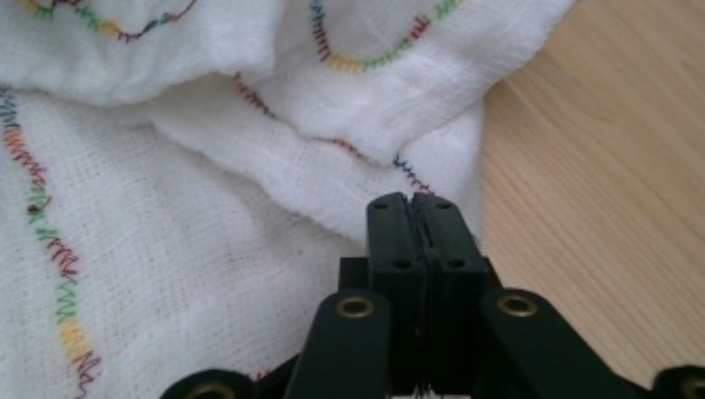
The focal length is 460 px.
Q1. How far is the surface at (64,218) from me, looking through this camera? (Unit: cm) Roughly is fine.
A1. 13 cm

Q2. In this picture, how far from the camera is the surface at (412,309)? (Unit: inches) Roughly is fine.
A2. 3 in

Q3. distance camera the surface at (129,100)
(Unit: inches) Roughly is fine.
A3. 5 in

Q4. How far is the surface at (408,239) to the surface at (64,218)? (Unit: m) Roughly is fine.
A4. 0.10 m

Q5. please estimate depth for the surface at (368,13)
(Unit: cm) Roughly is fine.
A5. 14 cm

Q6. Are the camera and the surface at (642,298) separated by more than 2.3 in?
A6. Yep

